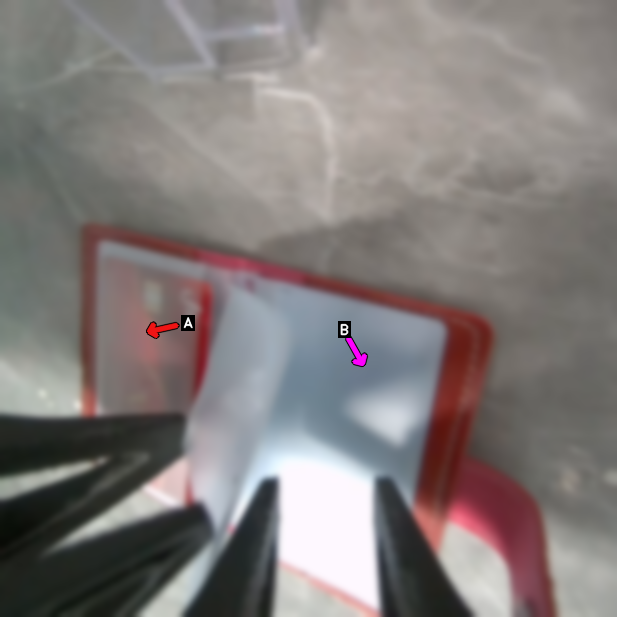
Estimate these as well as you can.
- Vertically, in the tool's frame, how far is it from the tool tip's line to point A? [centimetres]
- Move 1.2 cm up.
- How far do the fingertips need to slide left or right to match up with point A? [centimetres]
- I'd say 6.9 cm to the left.
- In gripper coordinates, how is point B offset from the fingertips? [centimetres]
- Point B is 1.4 cm to the right, 2.1 cm up and 2.9 cm forward.
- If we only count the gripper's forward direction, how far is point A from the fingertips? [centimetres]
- Point A: 6.1 cm.
